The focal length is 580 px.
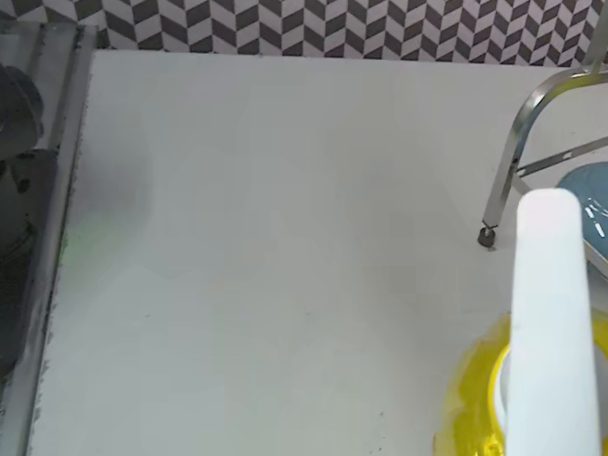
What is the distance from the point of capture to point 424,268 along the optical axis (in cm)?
50.8

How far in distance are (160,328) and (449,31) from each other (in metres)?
0.521

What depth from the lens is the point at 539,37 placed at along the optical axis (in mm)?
780

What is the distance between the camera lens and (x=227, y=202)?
1.827 ft

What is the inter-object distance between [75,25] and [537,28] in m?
0.566

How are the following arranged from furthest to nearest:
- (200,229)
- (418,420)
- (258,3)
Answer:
(258,3) → (200,229) → (418,420)

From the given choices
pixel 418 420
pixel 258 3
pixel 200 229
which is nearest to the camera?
pixel 418 420

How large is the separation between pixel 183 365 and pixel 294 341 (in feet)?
0.241

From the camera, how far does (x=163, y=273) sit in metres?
0.498

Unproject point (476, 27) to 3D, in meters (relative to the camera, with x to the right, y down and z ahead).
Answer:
(0.237, -0.260, 0.758)

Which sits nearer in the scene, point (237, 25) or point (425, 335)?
point (425, 335)

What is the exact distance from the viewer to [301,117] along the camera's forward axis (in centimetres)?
65.8

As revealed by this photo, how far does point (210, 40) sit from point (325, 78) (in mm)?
132

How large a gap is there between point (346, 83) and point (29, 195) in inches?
13.52

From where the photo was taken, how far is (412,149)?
0.636 metres

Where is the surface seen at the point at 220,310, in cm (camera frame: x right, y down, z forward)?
(-5.3, 5.7, 47.6)

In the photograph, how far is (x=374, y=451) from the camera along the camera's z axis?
0.399m

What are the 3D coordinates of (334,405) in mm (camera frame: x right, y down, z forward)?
(26, 115, 423)

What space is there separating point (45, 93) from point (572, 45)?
26.20 inches

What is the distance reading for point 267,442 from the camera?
1.330ft

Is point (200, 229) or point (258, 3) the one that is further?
point (258, 3)

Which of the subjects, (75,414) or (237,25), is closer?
(75,414)

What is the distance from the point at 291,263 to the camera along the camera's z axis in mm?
511
